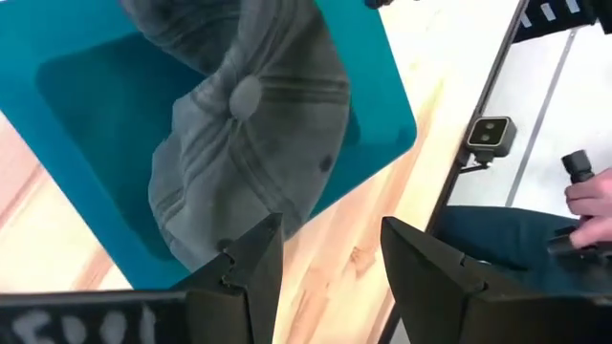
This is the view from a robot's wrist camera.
Q1. Forward distance along the gripper's axis, fingertips to the teal bin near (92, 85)?
A1. ~116 millimeters

Q2. Is the teal bin positioned to the left or right of the gripper in this frame?
A2. left

Q3. In the wrist-mounted camera's picture, how far above or below the tool's aim does the teal bin appear?
A3. 42 millimeters up

